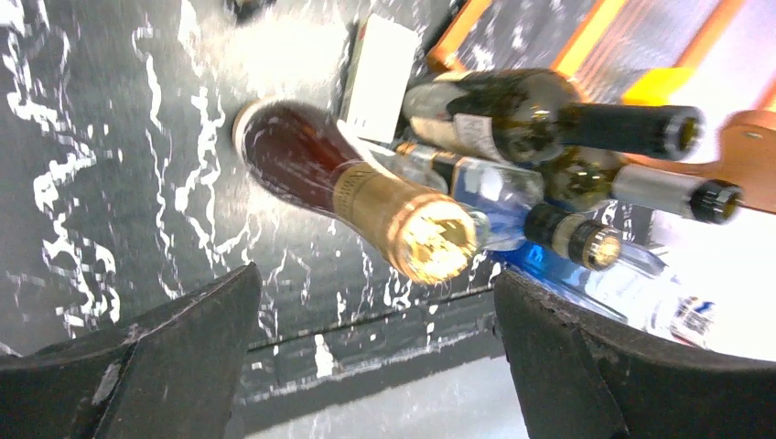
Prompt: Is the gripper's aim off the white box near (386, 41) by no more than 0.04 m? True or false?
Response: false

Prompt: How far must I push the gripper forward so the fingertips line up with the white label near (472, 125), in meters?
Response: To be level with the white label near (472, 125), the gripper must still advance 0.177 m.

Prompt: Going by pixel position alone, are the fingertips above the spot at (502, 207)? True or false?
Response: False.

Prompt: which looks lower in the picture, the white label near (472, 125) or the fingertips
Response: The fingertips are lower in the picture.

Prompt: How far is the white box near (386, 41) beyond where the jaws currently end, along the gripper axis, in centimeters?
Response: In the pointing direction, the distance still to close between the jaws and the white box near (386, 41) is 30.2 cm.

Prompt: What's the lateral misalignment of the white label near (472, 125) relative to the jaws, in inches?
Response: The off-center distance of the white label near (472, 125) from the gripper centerline is 2.9 in right.

